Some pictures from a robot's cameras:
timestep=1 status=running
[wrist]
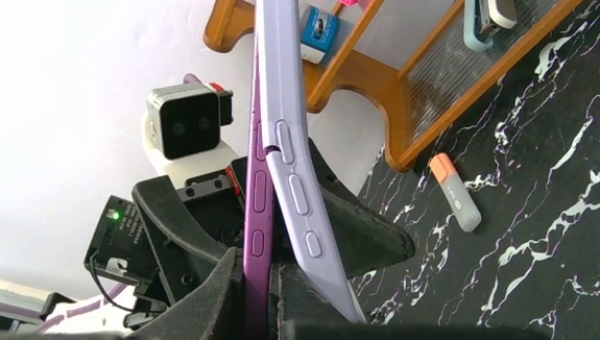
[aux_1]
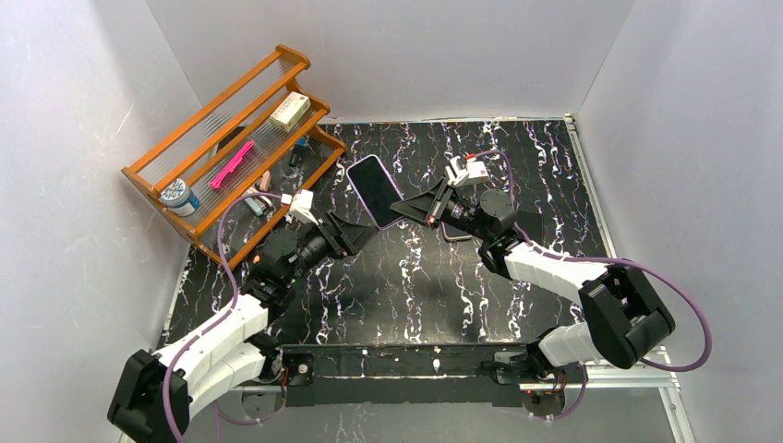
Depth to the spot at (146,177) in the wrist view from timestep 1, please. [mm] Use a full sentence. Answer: By my estimate, the spot at (146,177) in the wrist view from timestep 1 is 710 millimeters from the camera.
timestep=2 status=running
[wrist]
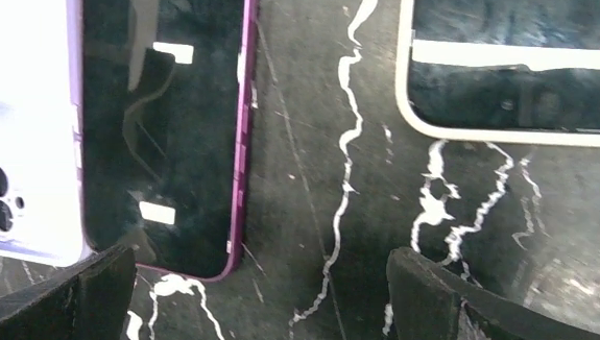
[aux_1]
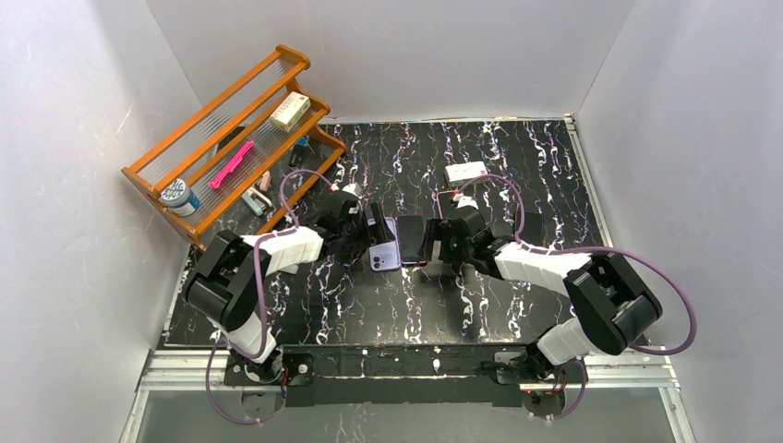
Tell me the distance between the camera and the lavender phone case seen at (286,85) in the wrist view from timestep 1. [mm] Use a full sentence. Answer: The lavender phone case seen at (286,85) in the wrist view from timestep 1 lies at roughly 125 millimeters from the camera.
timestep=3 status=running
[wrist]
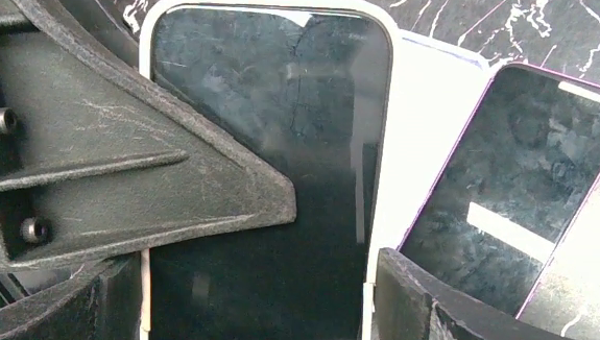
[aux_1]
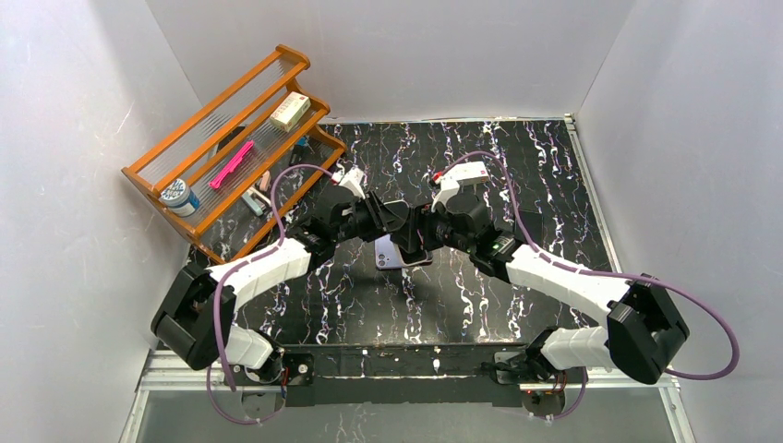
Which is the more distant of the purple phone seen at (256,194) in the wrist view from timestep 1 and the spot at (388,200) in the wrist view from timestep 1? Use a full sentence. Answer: Of the two, the purple phone seen at (256,194) in the wrist view from timestep 1 and the spot at (388,200) in the wrist view from timestep 1, the farther is the spot at (388,200) in the wrist view from timestep 1.
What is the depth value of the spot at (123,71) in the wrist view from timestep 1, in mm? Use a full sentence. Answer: The photo places the spot at (123,71) in the wrist view from timestep 1 at a depth of 657 millimeters.
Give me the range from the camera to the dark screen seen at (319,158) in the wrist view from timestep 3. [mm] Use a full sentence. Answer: Looking through the camera, the dark screen seen at (319,158) in the wrist view from timestep 3 is about 135 millimeters away.
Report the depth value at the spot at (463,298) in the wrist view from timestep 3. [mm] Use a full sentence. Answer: The estimated depth of the spot at (463,298) in the wrist view from timestep 3 from the camera is 99 millimeters.
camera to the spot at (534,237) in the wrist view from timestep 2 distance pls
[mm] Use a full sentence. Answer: In camera coordinates, the spot at (534,237) in the wrist view from timestep 2 has a depth of 139 millimeters.
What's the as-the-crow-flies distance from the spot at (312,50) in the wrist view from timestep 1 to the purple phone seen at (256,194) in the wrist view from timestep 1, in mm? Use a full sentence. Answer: A straight line from the spot at (312,50) in the wrist view from timestep 1 to the purple phone seen at (256,194) in the wrist view from timestep 1 would be 475 millimeters long.
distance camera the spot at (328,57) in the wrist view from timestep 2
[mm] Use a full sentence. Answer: The distance from the camera to the spot at (328,57) in the wrist view from timestep 2 is 153 millimeters.
